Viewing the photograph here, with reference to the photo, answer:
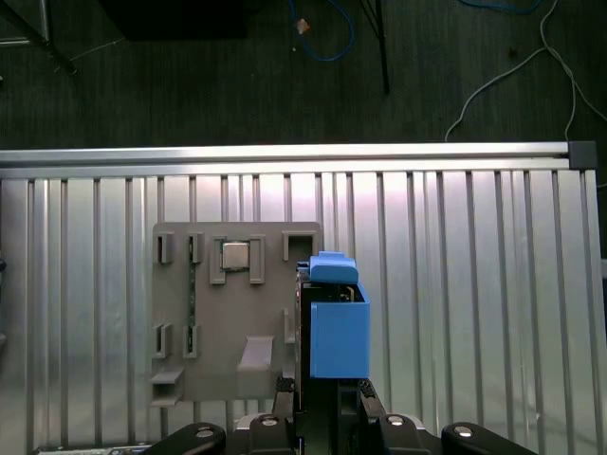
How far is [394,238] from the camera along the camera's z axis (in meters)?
0.482

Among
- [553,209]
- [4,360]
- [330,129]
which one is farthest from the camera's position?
[330,129]

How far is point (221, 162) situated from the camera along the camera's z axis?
1.567ft

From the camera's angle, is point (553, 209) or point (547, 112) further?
point (547, 112)

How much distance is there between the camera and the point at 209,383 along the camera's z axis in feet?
1.479

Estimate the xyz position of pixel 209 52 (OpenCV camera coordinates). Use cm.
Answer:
(-33.2, -62.9, 130.8)

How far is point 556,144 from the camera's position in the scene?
50.0 cm

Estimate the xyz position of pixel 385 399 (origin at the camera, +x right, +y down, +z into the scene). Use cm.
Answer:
(10.3, 21.1, 47.0)

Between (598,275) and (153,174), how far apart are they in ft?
1.951

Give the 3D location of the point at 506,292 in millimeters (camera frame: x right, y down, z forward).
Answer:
(265, 79, 485)

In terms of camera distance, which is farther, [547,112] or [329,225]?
[547,112]

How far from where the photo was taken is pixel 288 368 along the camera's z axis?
1.474 ft

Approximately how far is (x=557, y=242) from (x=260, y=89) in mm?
1082

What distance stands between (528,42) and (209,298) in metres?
1.552

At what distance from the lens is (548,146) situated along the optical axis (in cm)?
49.9

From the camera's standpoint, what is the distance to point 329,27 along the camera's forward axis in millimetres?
1341

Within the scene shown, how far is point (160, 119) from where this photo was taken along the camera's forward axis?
1.284 meters

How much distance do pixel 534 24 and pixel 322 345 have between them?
5.711 ft

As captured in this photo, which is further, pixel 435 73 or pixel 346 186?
pixel 435 73

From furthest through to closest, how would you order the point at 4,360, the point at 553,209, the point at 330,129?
the point at 330,129 → the point at 553,209 → the point at 4,360

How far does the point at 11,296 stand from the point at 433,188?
21.29 inches

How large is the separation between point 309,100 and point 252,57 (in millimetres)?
253

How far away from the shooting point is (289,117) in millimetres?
1312
